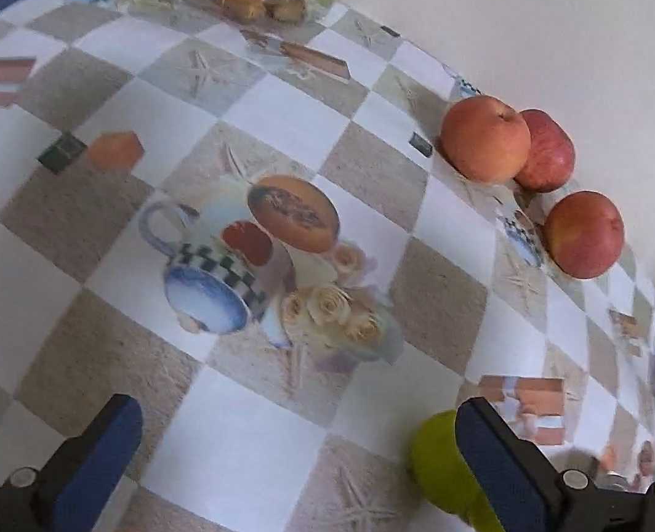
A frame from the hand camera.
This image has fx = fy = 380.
depth of pixel [254, 101]	22.7cm.
depth order pixel [151, 75] vs pixel [284, 95] - farther	Pixel [284, 95].
pixel [571, 136] distance to camera	36.1cm.
